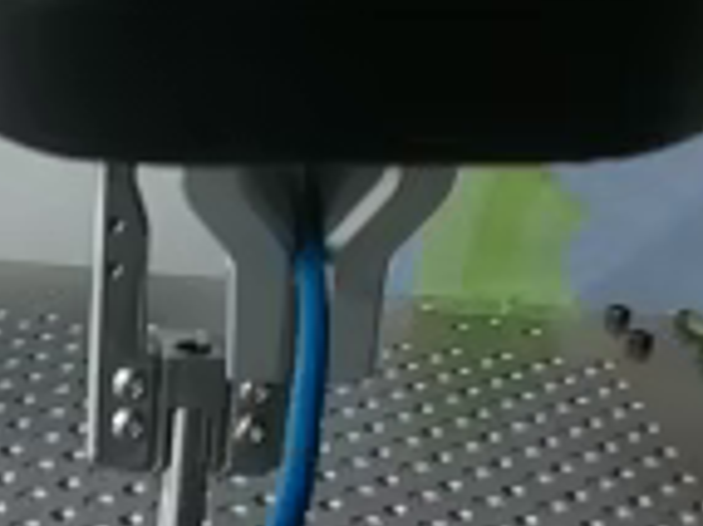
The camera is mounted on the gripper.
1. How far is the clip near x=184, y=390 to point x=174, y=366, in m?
~0.005 m.
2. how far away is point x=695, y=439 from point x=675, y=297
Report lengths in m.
~0.259 m.
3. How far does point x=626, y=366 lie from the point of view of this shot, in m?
~0.603 m.
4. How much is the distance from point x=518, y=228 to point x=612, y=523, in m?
~0.226 m.
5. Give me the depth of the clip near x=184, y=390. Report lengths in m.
~0.229 m.
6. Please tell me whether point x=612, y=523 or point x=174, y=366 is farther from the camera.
Point x=612, y=523.
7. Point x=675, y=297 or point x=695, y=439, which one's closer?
Point x=695, y=439.
